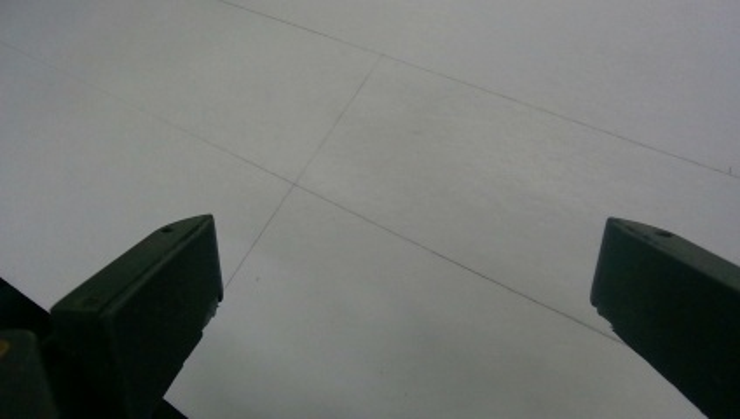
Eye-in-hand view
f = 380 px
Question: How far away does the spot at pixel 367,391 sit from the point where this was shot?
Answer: Around 15.2 centimeters.

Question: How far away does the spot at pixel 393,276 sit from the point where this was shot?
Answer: Around 16.8 centimeters.

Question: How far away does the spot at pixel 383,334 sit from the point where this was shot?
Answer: Around 15.9 centimeters.

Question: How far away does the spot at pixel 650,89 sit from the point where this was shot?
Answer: Around 19.1 centimeters.

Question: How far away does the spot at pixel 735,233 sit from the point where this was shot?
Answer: Around 15.9 centimeters.

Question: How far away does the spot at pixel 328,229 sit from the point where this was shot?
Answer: Around 18.0 centimeters.

